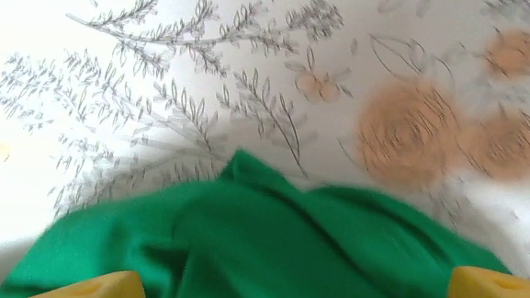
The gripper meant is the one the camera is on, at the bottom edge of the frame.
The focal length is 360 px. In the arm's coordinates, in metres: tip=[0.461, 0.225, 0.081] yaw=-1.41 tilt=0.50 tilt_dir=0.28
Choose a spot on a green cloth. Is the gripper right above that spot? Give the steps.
Green cloth: pixel (265, 274)
Where the gripper would land: (299, 264)
Error right in the picture: about -0.010 m
Error up in the picture: about -0.001 m
Picture right, in the arm's axes = (cos(yaw), sin(yaw)) = (cos(-1.41), sin(-1.41)) = (0.160, -0.987)
Picture up, in the arm's axes = (-sin(yaw), cos(yaw)) = (0.987, 0.160)
Move = error right * picture right + error up * picture up = -0.010 * (0.160, -0.987) + (-0.001) * (0.987, 0.160) = (-0.003, 0.010) m
Target = tip + move = (0.461, 0.225) + (-0.003, 0.010) = (0.458, 0.235) m
Distance to move = sqrt((-0.003)^2 + 0.010^2) = 0.010 m
Lined up (within 0.02 m)? 0.010 < 0.02, so yes
